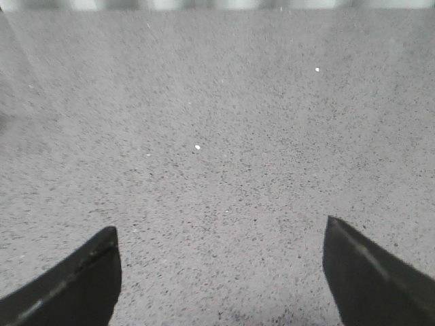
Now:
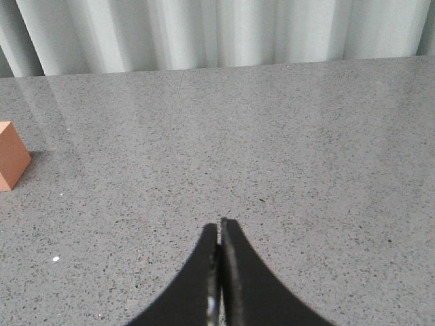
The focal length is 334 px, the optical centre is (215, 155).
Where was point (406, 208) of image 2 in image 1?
[414, 205]
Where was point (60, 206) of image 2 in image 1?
[24, 190]
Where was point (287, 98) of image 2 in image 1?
[288, 57]
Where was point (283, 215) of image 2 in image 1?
[279, 210]
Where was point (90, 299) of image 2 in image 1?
hidden
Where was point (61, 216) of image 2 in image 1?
[25, 202]
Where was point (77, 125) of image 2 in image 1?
[40, 81]
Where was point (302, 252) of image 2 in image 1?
[299, 257]
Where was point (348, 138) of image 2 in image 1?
[355, 112]
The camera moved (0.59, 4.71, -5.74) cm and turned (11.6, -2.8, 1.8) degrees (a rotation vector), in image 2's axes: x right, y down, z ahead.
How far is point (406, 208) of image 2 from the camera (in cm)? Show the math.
Same point in image 1: (414, 205)
Lens distortion: small
With the camera's turn undone = (414, 205) rotated by (-11.6, 2.8, -1.8) degrees = (451, 273)
Disparity in y = 273 - 208 = 65 px
Pixels from centre = 273 - 155 = 118 px
Depth = (focal length * move down - pixels from centre * move ahead) / disparity = (334 * 4.71 - 118 * (-5.74)) / 65 = (1573.14 - (-677.32)) / 65 = 2250.46 / 65 = 34.6 cm
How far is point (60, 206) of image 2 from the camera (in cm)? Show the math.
Same point in image 1: (24, 190)
Lens distortion: small
With the camera's turn undone = (24, 190) rotated by (-11.6, 2.8, -1.8) degrees = (40, 265)
Disparity in y = 265 - 206 = 59 px
Pixels from centre = 265 - 155 = 110 px
Depth = (focal length * move down - pixels from centre * move ahead) / disparity = (334 * 4.71 - 110 * (-5.74)) / 59 = (1573.14 - (-631.4)) / 59 = 2204.54 / 59 = 37.4 cm
